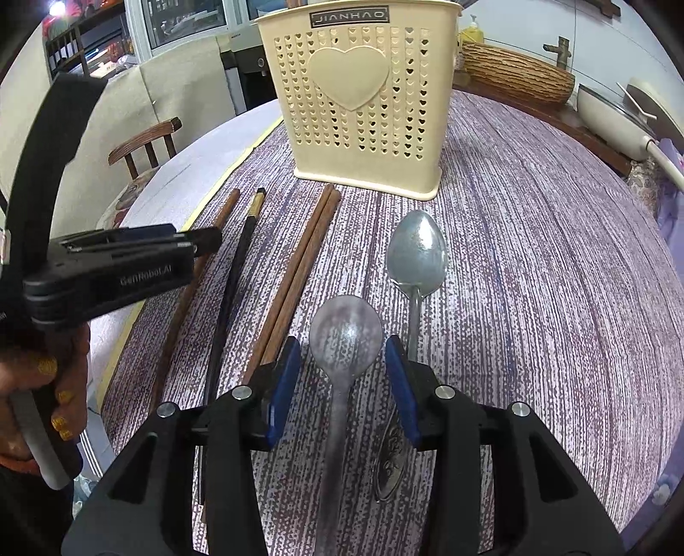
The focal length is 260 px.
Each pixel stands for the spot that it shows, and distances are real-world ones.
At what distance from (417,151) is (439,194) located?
48 mm

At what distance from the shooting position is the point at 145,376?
121mm

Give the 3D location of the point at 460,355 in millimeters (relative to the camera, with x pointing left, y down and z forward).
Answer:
(-60, 41, 120)

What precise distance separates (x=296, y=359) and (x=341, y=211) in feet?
0.40

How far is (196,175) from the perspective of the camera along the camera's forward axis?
10.50 inches

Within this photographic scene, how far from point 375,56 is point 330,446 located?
0.21m

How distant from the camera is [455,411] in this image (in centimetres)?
6.6

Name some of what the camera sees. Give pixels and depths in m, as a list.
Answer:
- cream holder (363, 99): 0.148 m
- tablecloth (534, 265): 0.149 m

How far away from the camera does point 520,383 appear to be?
0.10m

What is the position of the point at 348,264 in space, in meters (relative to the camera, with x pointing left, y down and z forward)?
(-0.004, -0.007, 0.162)

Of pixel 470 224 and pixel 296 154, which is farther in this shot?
pixel 296 154

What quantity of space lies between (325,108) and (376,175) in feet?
0.22

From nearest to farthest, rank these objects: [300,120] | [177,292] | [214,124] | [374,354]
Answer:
[374,354], [177,292], [300,120], [214,124]

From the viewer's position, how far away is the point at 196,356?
0.13m

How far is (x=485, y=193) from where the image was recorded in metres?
0.20

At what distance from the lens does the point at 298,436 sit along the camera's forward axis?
0.10 metres

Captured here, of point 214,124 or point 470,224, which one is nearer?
point 470,224

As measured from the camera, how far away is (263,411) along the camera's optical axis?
0.235ft
